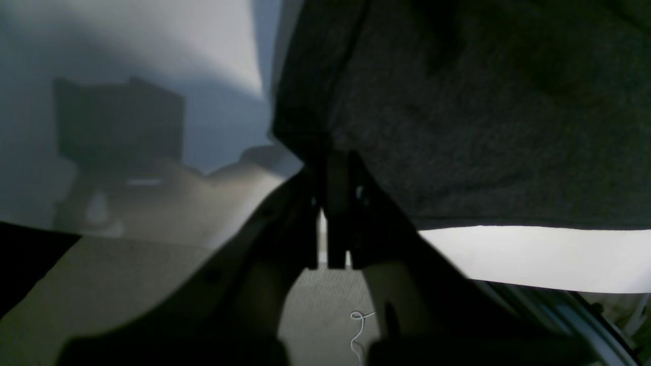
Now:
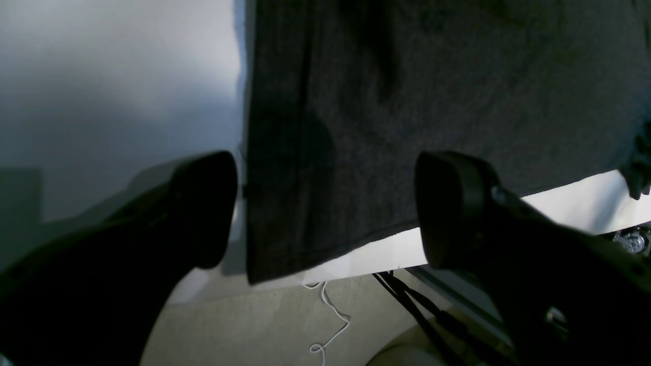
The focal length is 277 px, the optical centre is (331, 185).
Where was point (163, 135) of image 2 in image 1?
[190, 134]
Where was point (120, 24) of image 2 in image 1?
[163, 52]
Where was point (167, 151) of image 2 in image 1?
[194, 146]
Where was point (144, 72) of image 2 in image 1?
[178, 88]
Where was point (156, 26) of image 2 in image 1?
[187, 53]
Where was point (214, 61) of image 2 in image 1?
[230, 79]
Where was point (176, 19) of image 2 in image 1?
[201, 47]
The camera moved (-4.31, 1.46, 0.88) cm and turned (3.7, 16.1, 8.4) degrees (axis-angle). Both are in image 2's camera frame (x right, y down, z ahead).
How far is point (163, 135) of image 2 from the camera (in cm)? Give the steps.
Match in image 1: (190, 134)
Lens distortion: small
With the camera's turn undone = (190, 134) rotated by (-3.7, -16.1, -8.4) degrees = (68, 175)
Parallax in x = 68 − 163 = -95 px
Pixels from centre = 68 − 331 = -263 px
Depth = (focal length × move right − pixels from centre × move ahead) / parallax = (277 × (-4.31) − (-263) × 0.88) / (-95) = (-1193.87 − (-231.44)) / (-95) = -962.43 / (-95) = 10.1 cm
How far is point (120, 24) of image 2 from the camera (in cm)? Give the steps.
Match in image 1: (163, 52)
Lens distortion: small
With the camera's turn undone = (163, 52) rotated by (-3.7, -16.1, -8.4) degrees = (16, 79)
Parallax in x = 16 − 120 = -104 px
Pixels from centre = 16 − 331 = -315 px
Depth = (focal length × move right − pixels from centre × move ahead) / parallax = (277 × (-4.31) − (-315) × 0.88) / (-104) = (-1193.87 − (-277.2)) / (-104) = -916.67 / (-104) = 8.8 cm
